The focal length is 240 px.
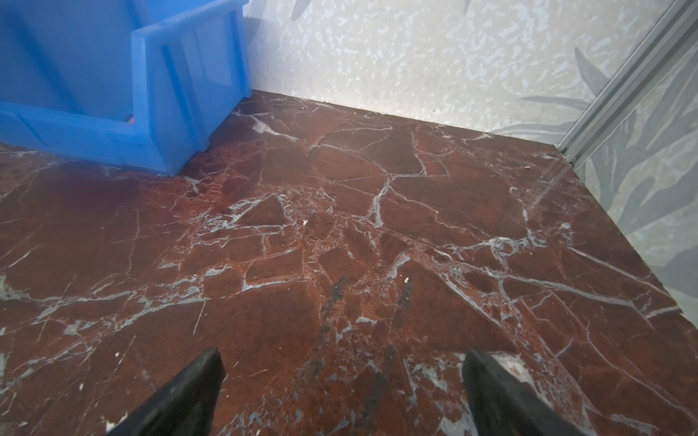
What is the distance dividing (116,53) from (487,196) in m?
0.472

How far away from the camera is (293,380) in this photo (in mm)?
150

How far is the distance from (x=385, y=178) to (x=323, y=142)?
0.314 feet

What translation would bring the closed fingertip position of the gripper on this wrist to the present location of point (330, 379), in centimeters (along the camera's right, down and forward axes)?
(-0.6, 4.3, 5.9)

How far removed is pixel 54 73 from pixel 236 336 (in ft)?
1.039

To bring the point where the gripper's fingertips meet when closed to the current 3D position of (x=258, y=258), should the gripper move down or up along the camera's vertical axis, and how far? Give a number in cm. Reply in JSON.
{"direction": "up", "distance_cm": 2.0}

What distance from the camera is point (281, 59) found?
39.7cm

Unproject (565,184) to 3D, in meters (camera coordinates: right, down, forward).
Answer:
(0.291, -0.041, 0.317)

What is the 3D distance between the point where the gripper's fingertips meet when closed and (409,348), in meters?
0.096

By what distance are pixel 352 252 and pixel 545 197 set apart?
256 mm

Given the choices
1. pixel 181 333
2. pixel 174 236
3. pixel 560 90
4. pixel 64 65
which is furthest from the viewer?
pixel 560 90

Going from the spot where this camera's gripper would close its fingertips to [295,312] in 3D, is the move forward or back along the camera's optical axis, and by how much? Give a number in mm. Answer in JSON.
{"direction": "forward", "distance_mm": 83}

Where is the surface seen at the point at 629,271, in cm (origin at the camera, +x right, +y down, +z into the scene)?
(27.8, 4.7, 23.5)

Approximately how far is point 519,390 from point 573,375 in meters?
0.160

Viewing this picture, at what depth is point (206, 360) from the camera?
0.085m

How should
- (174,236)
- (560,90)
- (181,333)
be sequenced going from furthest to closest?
(560,90) > (174,236) > (181,333)

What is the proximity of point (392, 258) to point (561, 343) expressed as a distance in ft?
0.445

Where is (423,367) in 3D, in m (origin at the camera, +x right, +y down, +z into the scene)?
(0.055, 0.093, 0.163)

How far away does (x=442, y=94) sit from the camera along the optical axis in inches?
15.61

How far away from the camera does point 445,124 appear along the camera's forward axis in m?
0.388

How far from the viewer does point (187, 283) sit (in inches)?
7.16

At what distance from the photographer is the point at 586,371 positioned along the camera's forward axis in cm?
17.2

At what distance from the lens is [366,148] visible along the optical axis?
323 mm

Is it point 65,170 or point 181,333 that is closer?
point 181,333

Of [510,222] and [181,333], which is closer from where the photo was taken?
[181,333]

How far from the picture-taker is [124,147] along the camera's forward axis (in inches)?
8.32

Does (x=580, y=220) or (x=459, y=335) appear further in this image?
(x=580, y=220)
